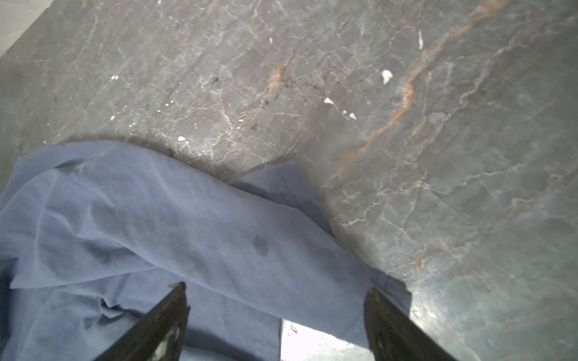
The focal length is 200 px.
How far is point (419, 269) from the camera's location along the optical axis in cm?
14.4

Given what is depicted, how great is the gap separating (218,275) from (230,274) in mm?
11

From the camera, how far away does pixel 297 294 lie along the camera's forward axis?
15.8cm

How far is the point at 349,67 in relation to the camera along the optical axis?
0.173 m

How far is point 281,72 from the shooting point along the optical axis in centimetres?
19.3

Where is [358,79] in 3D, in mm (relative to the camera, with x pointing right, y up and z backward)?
(68, 80, -169)

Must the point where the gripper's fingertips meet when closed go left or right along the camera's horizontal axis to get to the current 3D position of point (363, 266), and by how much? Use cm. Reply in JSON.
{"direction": "right", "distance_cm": 6.7}

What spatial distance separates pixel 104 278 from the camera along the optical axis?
0.222 m

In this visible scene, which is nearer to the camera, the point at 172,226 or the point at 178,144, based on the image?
the point at 172,226

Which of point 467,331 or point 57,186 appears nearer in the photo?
point 467,331

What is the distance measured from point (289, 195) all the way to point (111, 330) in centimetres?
24.2

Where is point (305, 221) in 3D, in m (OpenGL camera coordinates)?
(0.022, -0.031, -0.164)

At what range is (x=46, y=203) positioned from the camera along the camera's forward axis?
231 mm

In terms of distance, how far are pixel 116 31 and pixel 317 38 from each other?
285 millimetres

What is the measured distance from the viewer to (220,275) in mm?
174

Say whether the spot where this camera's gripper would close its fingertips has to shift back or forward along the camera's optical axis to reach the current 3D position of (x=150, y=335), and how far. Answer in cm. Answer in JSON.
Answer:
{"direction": "back", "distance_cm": 2.7}

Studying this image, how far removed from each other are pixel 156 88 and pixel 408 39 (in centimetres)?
26.4

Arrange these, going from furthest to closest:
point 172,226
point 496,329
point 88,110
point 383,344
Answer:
point 88,110
point 172,226
point 496,329
point 383,344

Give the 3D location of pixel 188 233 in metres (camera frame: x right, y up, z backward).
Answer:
(-0.082, -0.045, -0.187)

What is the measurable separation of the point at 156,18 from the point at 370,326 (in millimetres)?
359

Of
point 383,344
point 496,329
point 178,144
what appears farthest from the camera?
point 178,144

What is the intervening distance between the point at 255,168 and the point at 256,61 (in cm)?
10.2

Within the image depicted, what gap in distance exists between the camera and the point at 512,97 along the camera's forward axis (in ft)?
0.447

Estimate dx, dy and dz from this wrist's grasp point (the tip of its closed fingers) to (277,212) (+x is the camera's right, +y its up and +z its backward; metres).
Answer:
(0.001, 0.026, -0.074)

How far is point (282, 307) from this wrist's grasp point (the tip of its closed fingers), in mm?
79

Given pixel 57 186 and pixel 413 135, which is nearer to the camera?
pixel 413 135

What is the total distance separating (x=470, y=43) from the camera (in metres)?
0.146
